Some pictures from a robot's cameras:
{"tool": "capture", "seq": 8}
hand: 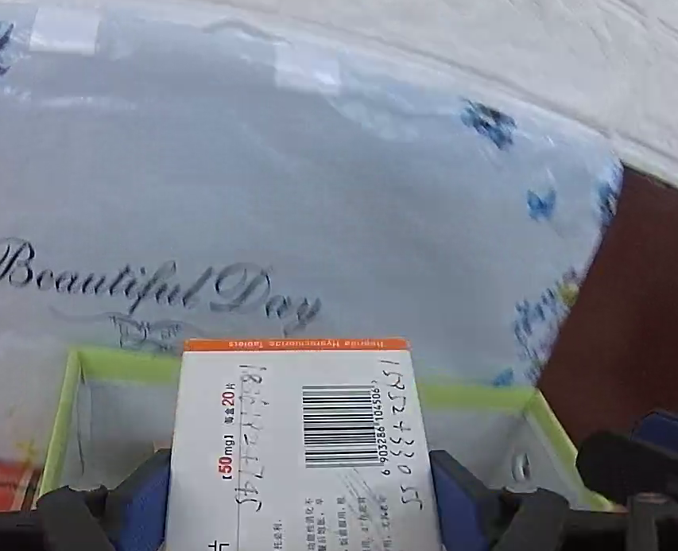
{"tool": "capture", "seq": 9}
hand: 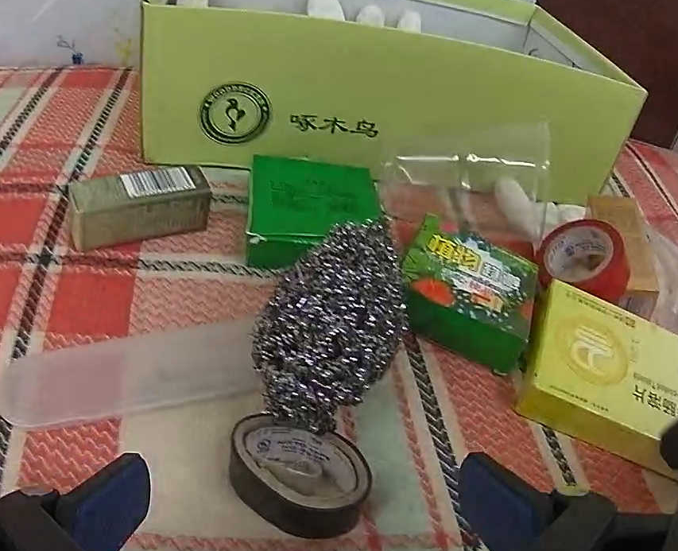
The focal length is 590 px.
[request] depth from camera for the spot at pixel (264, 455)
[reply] 16.6 cm
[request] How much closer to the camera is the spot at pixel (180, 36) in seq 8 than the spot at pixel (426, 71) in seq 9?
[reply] 4.5 cm
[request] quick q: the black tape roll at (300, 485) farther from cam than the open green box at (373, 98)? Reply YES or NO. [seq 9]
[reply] NO
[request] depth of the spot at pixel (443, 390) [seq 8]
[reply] 33.5 cm
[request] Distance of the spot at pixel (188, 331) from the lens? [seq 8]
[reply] 29.0 cm
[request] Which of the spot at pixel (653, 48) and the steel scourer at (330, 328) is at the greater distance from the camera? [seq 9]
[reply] The spot at pixel (653, 48)
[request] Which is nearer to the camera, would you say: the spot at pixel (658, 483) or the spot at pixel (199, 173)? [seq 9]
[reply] The spot at pixel (658, 483)
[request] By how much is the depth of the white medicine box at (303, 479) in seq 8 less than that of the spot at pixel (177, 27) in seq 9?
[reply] 11.6 cm
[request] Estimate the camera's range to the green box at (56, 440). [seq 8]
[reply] 22.4 cm
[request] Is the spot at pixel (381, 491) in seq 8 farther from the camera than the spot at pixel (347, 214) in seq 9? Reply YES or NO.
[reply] NO
